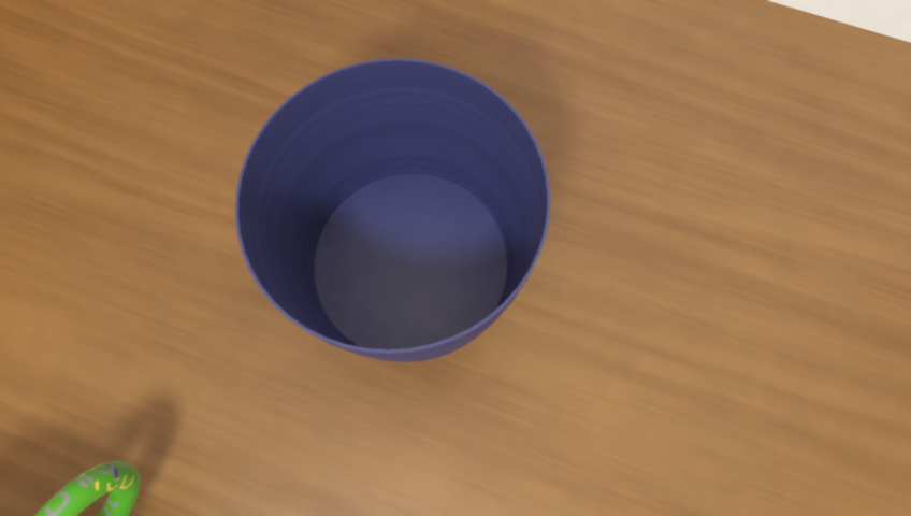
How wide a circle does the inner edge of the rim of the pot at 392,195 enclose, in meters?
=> About 0.103 m
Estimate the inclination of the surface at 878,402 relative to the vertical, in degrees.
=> About 90°
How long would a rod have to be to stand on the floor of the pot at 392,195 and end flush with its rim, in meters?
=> About 0.080 m
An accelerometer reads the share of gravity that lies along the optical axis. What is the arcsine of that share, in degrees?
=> About 73°
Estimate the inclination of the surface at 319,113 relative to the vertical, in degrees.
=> About 4°
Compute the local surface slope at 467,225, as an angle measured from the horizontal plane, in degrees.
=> About 0°
